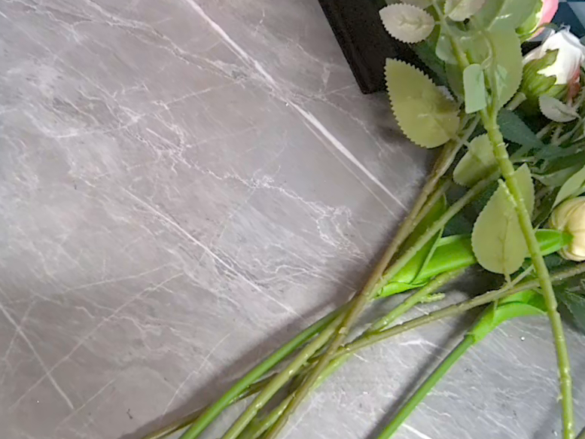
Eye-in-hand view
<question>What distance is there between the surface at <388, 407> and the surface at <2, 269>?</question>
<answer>201mm.</answer>
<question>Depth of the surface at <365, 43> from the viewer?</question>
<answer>368mm.</answer>
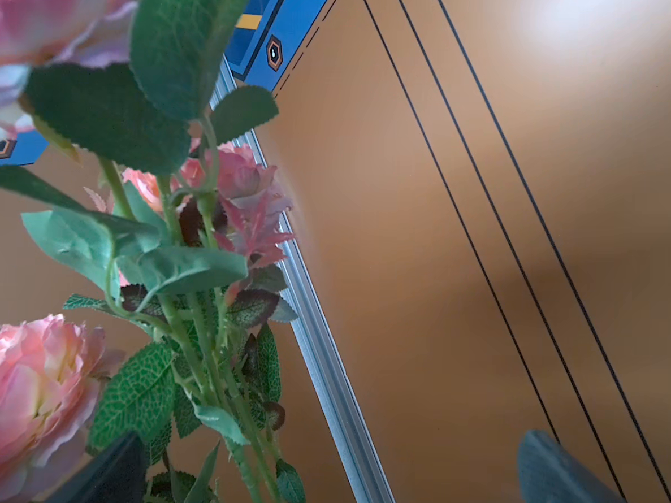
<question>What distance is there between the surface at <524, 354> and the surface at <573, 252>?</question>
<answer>109mm.</answer>
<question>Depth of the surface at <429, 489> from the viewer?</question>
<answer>543mm.</answer>
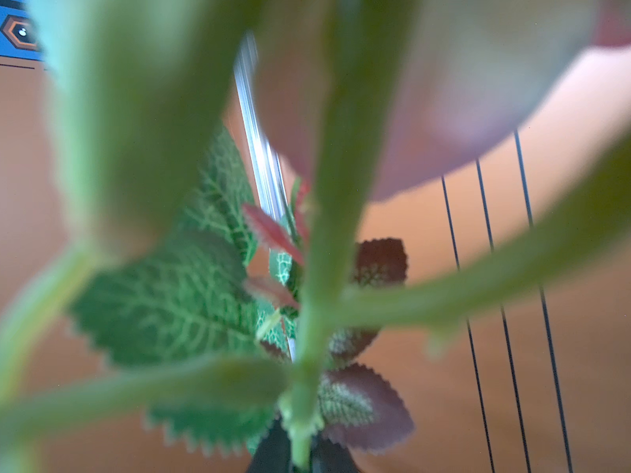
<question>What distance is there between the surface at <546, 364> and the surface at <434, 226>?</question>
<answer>166mm.</answer>
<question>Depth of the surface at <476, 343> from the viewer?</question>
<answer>328mm.</answer>
